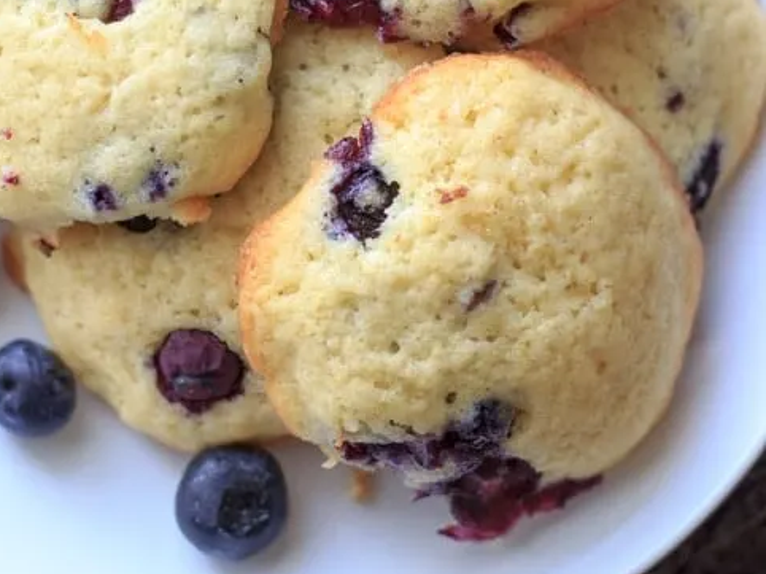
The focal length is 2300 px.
- How wide should I open the fingers to get around the blueberry cookie @ column 479, row 291? Roughly is fine. Reply in plain English.
- Maybe 6cm.
- how far away is the blueberry cookie @ column 479, row 291 from the camera in this shot
Roughly is fine. Reply in plain English.
- It's about 29cm away.
